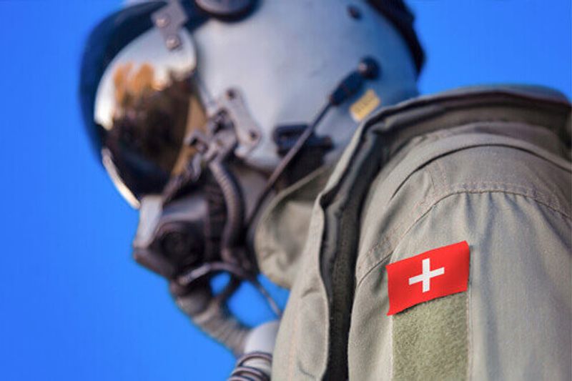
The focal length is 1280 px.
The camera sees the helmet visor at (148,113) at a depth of five feet.
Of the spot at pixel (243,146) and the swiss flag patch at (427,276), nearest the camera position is the swiss flag patch at (427,276).
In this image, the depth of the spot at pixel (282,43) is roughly five feet.
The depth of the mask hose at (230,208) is five feet.
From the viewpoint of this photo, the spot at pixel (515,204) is three feet away.
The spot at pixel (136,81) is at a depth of five feet.
